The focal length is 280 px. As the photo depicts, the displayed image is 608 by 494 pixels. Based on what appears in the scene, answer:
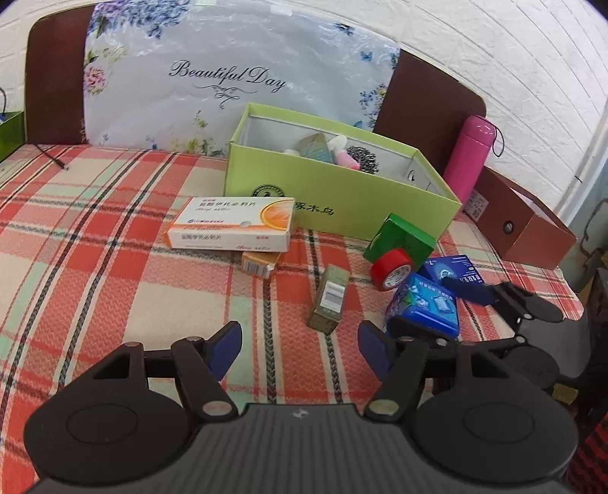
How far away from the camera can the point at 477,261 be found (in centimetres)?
39.6

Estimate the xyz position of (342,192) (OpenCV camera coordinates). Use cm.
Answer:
(4.6, -6.8, 29.4)

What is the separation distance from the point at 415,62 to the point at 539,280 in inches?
19.47

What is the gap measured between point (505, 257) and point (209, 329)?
0.50 m

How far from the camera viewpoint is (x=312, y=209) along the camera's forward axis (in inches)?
12.18

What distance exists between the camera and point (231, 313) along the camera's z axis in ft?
0.73

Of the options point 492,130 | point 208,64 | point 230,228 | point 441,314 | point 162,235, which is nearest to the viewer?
point 441,314

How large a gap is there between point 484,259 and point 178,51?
1.918 ft

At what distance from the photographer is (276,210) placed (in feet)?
0.85

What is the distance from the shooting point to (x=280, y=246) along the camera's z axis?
238mm

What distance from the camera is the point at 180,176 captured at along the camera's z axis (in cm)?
33.9

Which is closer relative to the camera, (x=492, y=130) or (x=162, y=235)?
(x=162, y=235)

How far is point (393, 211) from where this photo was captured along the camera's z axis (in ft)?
1.02

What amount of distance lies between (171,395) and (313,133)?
38.0 centimetres

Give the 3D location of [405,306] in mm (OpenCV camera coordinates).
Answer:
(85, 40, 213)

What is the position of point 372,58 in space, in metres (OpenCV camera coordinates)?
(0.109, -0.299, 0.339)

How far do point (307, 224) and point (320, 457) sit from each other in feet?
0.95

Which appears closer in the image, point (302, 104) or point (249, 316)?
point (249, 316)

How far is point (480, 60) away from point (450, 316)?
1.576 ft

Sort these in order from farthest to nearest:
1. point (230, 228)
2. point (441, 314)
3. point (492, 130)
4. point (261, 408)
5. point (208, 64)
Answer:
point (492, 130) → point (208, 64) → point (230, 228) → point (441, 314) → point (261, 408)

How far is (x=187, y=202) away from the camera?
0.28m

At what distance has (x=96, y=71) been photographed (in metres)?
0.28

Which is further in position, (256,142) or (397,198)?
(256,142)
